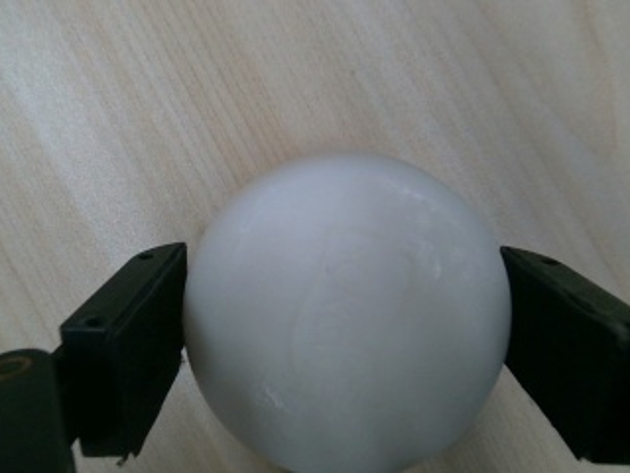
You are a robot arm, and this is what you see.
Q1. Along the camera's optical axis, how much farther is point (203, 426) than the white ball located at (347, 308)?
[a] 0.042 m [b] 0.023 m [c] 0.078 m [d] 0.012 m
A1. a

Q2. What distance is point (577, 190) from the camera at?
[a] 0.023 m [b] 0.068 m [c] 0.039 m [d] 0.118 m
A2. d

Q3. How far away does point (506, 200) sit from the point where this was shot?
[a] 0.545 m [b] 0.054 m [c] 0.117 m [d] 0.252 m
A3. c

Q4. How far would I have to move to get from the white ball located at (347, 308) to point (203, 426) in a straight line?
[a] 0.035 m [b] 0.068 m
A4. b

